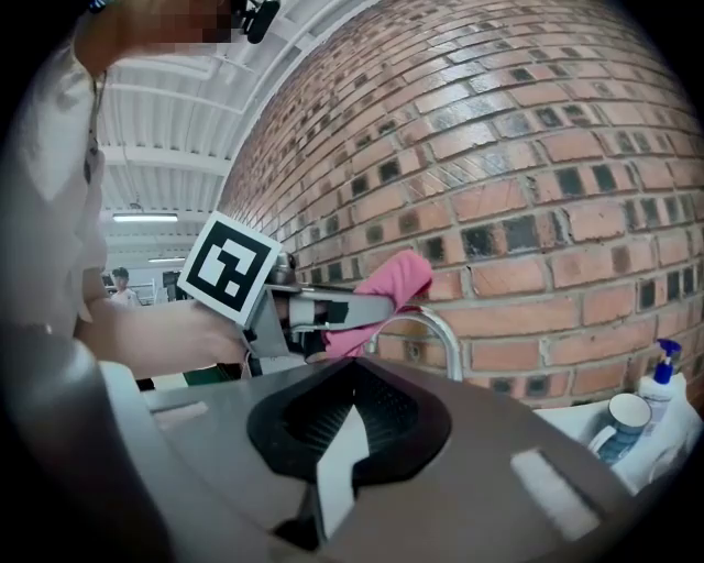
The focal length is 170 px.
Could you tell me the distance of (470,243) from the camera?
0.226 m

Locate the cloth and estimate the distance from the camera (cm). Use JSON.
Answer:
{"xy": [393, 279], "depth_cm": 17.4}

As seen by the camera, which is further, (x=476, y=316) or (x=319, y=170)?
(x=319, y=170)

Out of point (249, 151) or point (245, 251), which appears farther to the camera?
point (249, 151)

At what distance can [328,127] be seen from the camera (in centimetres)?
40.2

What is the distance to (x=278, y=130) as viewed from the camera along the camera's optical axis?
61.9 centimetres

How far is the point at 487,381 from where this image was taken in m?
0.208

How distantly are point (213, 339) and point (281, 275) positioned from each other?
0.078 meters

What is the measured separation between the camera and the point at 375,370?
0.086 meters

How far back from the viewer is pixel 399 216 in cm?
29.8

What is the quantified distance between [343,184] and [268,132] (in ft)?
2.663

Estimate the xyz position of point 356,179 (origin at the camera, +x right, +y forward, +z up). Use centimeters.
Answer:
(0.7, 35.3, 22.8)

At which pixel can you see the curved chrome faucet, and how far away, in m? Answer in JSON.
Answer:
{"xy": [444, 327], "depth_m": 0.191}

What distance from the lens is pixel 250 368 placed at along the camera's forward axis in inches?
5.00

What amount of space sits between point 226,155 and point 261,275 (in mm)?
2680

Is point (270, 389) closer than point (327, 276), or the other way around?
point (270, 389)

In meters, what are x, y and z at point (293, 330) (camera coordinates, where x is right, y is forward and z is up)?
(-0.052, 0.134, -0.045)

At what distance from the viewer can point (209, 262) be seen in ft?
0.315

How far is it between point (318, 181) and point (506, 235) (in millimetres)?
465
